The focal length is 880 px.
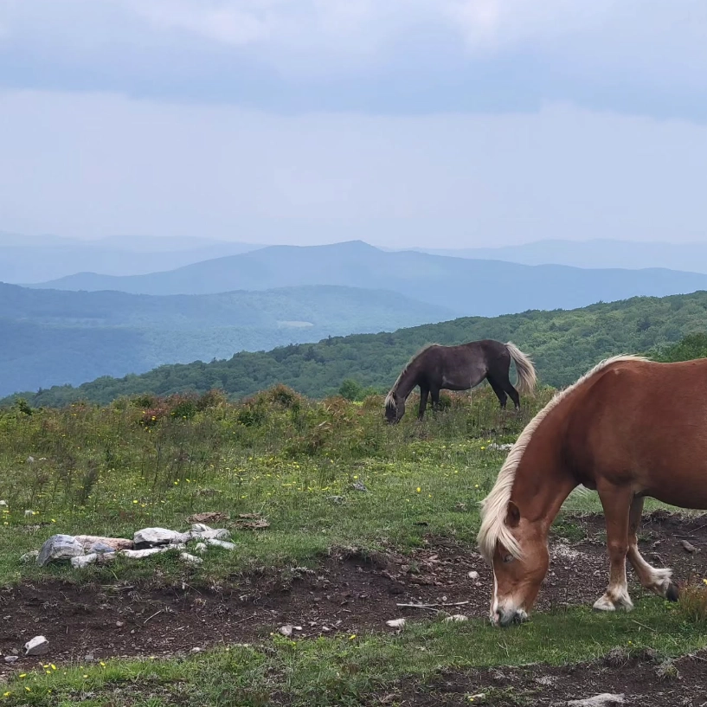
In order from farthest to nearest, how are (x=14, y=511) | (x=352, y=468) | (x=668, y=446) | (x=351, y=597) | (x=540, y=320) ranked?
1. (x=540, y=320)
2. (x=352, y=468)
3. (x=14, y=511)
4. (x=351, y=597)
5. (x=668, y=446)

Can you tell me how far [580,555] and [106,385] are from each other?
46.5m

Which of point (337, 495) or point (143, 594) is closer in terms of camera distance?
point (143, 594)

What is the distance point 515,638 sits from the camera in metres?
6.40

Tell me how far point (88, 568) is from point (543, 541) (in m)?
4.19

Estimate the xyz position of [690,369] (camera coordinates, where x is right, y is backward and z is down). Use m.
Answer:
(2.70, -7.01, 0.13)

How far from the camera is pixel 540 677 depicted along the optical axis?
5562mm

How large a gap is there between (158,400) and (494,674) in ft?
47.8

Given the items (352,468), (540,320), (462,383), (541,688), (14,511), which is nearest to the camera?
(541,688)

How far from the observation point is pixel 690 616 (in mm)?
6617

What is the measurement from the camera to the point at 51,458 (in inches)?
547

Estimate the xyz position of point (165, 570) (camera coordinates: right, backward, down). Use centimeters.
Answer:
(-176, -821, 203)

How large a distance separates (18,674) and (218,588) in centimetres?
209

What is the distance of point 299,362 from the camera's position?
5312cm

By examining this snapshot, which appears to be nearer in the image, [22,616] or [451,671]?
[451,671]

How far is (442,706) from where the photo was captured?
204 inches

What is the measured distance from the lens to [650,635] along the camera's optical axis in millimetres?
6344

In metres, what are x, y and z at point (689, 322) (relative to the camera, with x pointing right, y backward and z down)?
(17.44, -45.56, -1.62)

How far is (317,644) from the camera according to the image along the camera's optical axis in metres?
6.50

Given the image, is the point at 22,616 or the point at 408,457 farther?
the point at 408,457

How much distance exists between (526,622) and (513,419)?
35.0 feet

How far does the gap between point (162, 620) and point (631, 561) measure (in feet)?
13.2

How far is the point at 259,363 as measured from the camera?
52.7 m
